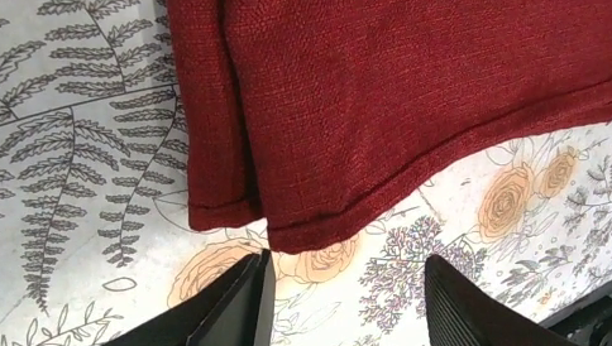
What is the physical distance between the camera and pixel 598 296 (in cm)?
38.8

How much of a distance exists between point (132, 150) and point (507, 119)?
0.148 metres

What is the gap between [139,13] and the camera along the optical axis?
0.134 m

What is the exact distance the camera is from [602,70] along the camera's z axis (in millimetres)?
244

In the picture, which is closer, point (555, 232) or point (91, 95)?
point (91, 95)

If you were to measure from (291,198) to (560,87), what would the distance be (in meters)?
0.145

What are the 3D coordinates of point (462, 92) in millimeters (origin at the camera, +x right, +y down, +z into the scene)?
(58, -30, 198)

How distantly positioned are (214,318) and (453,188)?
0.515 feet

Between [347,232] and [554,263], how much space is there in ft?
0.655

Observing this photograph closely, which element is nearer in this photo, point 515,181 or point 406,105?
point 406,105

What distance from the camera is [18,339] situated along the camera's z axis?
5.92 inches

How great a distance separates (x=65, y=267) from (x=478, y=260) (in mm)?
191

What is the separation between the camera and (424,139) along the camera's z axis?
0.642 feet

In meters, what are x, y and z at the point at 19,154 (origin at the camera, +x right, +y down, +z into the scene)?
(-0.066, -0.004, 0.132)

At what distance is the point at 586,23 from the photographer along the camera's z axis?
224 millimetres

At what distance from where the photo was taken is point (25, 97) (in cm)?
12.8

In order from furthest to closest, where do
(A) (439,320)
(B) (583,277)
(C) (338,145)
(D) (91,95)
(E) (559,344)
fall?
(B) (583,277), (C) (338,145), (D) (91,95), (A) (439,320), (E) (559,344)

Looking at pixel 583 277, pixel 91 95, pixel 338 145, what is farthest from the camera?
pixel 583 277

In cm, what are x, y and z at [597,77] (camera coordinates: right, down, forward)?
(13.7, -4.5, 24.4)

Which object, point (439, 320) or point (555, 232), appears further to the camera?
point (555, 232)

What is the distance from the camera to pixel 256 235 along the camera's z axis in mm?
181

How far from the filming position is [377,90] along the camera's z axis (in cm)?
17.1

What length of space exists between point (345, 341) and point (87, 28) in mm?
162
